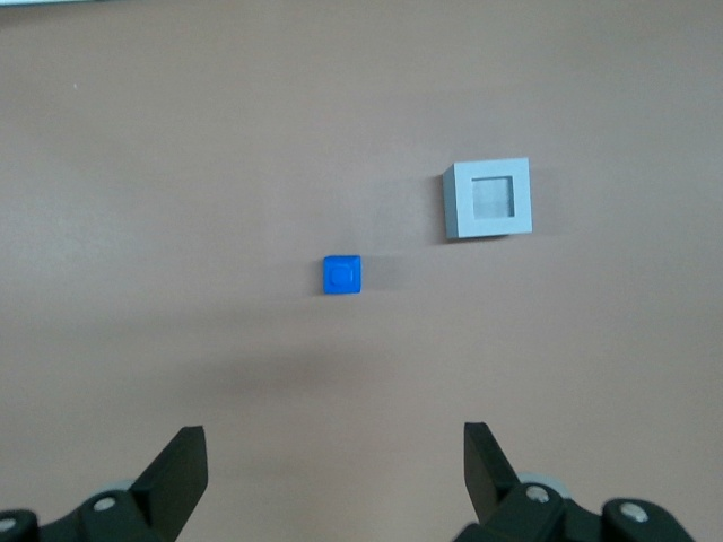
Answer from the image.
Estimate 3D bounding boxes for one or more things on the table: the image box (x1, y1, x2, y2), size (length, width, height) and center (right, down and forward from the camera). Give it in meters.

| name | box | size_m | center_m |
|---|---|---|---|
| light blue square block | [443, 158, 532, 239] | [0.098, 0.092, 0.080] | [0.156, -0.090, 0.565] |

